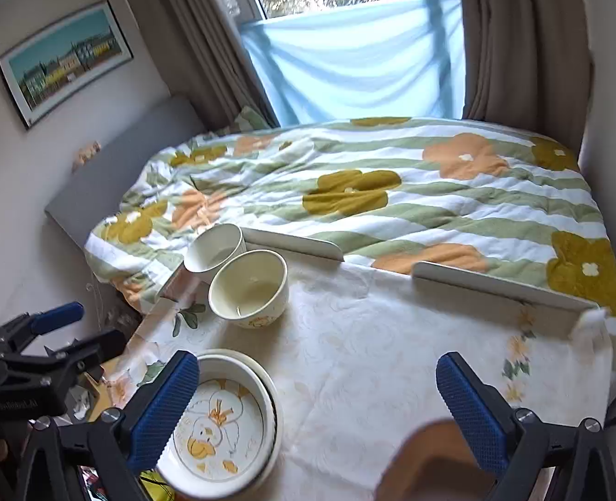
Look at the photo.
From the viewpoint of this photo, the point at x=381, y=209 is 72 cm away.
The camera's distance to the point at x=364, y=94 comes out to 128 cm.
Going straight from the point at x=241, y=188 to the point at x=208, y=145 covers 53 cm.
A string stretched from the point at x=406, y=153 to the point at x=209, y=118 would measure 129 cm.
